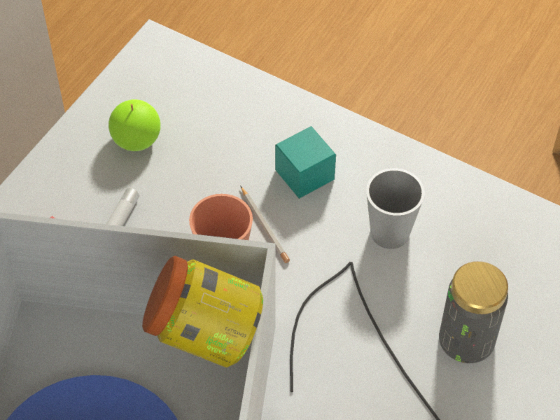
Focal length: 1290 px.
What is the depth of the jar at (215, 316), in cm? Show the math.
True span ≈ 11.4 cm
Endpoints: (152, 290), (255, 332)
Apparent span = √((255 − 152)² + (332 − 290)²) = 111 px
Distance from the camera = focal length × true span ÷ apparent span = 1290 × 11.4 ÷ 111 = 132.5 cm
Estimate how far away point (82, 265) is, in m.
1.39
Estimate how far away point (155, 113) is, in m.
1.58
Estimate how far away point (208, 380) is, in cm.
141.5
